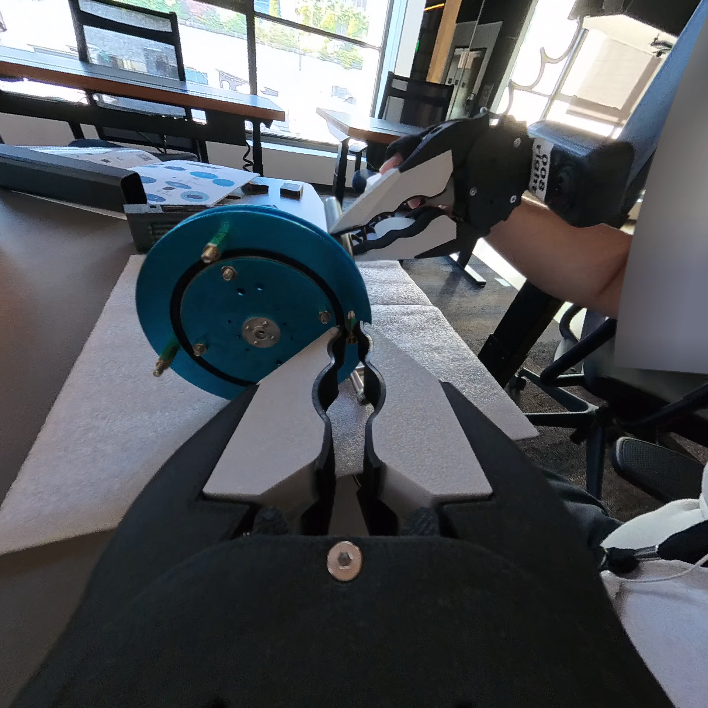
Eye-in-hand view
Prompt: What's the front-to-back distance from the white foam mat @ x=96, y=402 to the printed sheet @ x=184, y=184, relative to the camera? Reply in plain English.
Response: The printed sheet @ x=184, y=184 is more remote from the camera than the white foam mat @ x=96, y=402 by 31.5 cm.

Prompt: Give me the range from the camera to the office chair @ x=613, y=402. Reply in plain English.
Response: The range from the camera to the office chair @ x=613, y=402 is 76.2 cm.

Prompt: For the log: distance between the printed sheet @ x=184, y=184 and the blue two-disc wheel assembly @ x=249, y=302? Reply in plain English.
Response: The direct distance between the printed sheet @ x=184, y=184 and the blue two-disc wheel assembly @ x=249, y=302 works out to 49.5 cm.

